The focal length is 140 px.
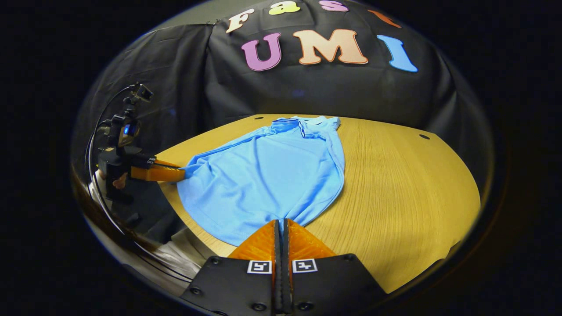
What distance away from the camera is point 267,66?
63.9cm

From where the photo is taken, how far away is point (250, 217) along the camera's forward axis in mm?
162

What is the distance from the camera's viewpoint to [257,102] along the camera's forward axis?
812mm

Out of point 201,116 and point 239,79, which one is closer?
point 239,79

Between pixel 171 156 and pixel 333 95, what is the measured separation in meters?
0.79

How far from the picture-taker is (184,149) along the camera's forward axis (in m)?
0.45

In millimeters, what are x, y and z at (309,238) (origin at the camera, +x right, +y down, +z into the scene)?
(23, 71, 97)

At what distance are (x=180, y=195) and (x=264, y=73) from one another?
0.83 m

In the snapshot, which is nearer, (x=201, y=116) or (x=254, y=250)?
(x=254, y=250)

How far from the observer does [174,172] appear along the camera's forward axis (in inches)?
8.64

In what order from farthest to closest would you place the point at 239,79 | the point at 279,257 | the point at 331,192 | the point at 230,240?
the point at 239,79, the point at 331,192, the point at 230,240, the point at 279,257

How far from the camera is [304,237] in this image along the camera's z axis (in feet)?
0.33

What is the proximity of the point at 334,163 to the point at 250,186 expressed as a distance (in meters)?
0.16

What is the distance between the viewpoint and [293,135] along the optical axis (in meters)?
0.42

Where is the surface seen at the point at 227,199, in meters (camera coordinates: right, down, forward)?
(-0.082, 0.064, 0.195)

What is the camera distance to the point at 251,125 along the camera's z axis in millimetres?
605

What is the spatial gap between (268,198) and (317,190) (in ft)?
0.24

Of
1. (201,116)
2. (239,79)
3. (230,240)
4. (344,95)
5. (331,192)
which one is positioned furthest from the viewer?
(201,116)

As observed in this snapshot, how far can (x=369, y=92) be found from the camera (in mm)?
504

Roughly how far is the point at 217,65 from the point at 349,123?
1.04m

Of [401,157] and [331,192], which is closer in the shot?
[331,192]

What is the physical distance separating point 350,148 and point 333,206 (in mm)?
200

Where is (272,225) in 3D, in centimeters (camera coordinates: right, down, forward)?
(-0.8, 7.0, 12.4)
